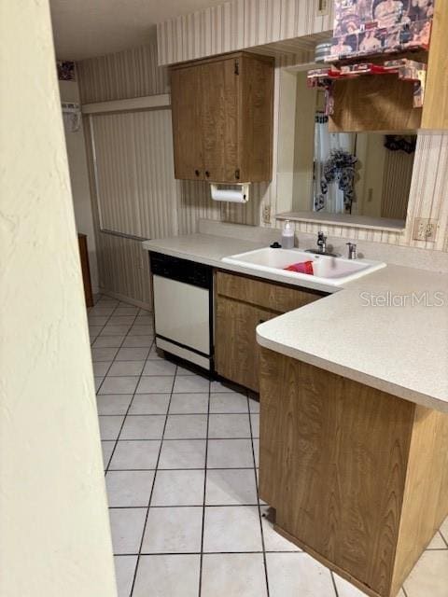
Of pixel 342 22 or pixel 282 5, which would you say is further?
pixel 282 5

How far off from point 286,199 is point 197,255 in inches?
30.2

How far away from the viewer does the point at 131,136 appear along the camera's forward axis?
4023 millimetres

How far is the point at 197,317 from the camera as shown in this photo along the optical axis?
2967 millimetres

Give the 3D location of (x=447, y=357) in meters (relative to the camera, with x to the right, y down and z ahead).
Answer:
(0.68, 0.18, 1.37)

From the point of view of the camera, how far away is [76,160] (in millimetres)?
4465

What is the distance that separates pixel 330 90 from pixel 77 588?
197cm

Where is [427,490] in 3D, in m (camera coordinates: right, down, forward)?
(0.72, 0.67, 1.58)

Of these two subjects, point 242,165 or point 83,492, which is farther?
point 242,165

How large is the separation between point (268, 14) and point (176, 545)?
260cm

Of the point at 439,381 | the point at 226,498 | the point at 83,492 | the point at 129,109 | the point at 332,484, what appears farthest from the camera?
the point at 129,109

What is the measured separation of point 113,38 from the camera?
10.9ft

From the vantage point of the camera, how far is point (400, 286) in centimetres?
214

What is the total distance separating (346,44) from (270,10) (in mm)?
821

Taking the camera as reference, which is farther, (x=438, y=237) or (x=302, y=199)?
(x=302, y=199)

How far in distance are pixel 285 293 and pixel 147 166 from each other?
84.7 inches

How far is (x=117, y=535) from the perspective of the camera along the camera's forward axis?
1.85 metres

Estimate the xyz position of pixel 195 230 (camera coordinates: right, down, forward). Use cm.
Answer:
(-23, -55, 365)

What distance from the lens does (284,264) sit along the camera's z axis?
9.33 ft

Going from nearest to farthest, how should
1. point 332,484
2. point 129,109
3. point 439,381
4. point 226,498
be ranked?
point 439,381 < point 332,484 < point 226,498 < point 129,109

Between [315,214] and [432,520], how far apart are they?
1994 millimetres

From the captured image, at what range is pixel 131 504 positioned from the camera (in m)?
2.02

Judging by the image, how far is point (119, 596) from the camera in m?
1.60
